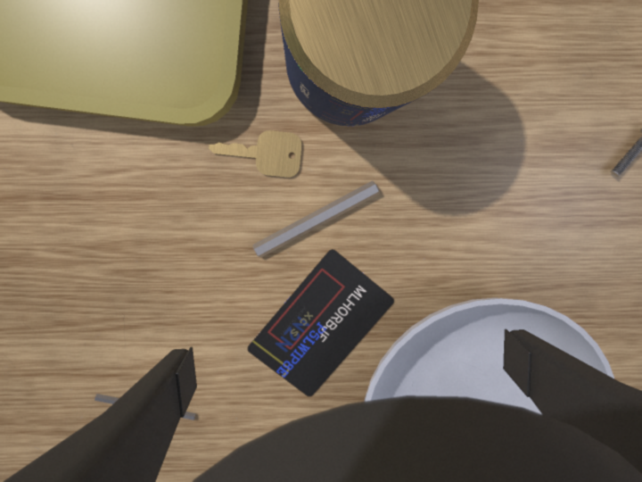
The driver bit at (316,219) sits 28.6cm from the camera.
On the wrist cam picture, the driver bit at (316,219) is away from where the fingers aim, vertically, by 2.2cm up.
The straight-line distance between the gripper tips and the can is 10.8cm.
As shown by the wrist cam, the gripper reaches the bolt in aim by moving up.
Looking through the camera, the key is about 28.4cm away.
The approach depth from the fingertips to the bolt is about 14.6cm.
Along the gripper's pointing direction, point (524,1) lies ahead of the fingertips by 15.6cm.
